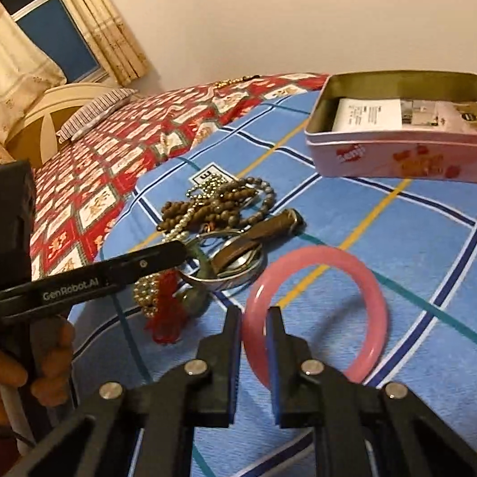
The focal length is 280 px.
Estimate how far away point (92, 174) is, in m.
0.590
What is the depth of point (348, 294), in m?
0.161
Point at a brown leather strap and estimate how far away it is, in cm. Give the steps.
Position in the image: (283, 225)
Opposite edges: (212, 262), (300, 215)
Size in pixels = √((300 - 212)² + (262 - 215)²) = 100 px
Real size ≈ 7.8 cm
Distance from the camera = focal length × real size / size in pixels = 280 × 7.8 / 100 = 21.8 cm
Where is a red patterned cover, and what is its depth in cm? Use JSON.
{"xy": [78, 203], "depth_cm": 46.4}
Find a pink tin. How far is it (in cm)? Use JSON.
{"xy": [458, 156], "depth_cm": 16.3}
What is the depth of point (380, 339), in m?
0.129
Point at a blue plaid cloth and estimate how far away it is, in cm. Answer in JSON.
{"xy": [465, 261], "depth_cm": 13.7}
